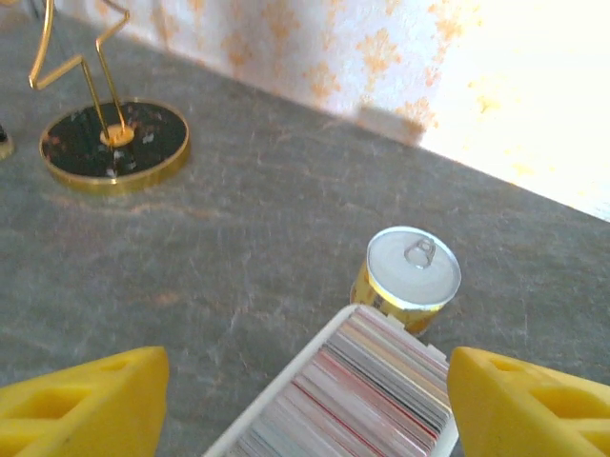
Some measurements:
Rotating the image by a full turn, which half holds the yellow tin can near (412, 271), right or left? right
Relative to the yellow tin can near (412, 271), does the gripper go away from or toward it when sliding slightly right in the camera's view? toward
